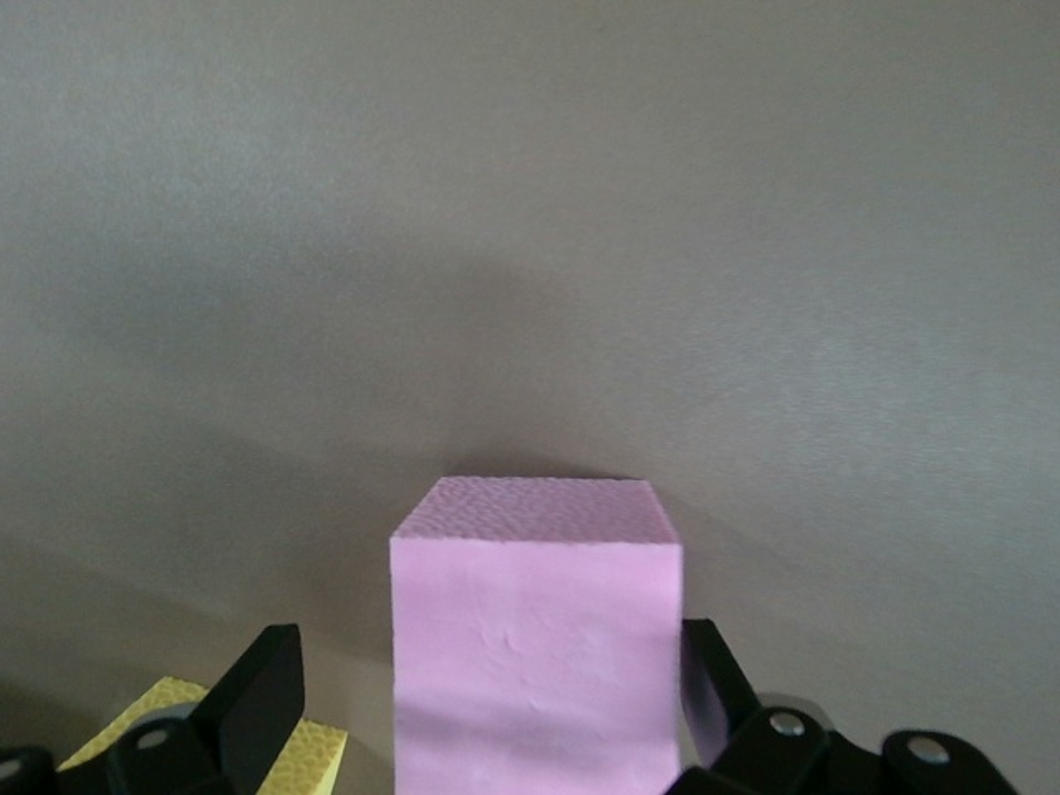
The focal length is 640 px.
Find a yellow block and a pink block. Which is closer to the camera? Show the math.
Yellow block: at (307, 762), depth ≈ 18.0 cm
Pink block: at (539, 583), depth ≈ 13.0 cm
Compare the depths: 13.0 < 18.0
Answer: pink block
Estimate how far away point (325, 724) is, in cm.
19.6
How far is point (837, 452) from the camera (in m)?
0.180
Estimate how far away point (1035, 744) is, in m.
0.184
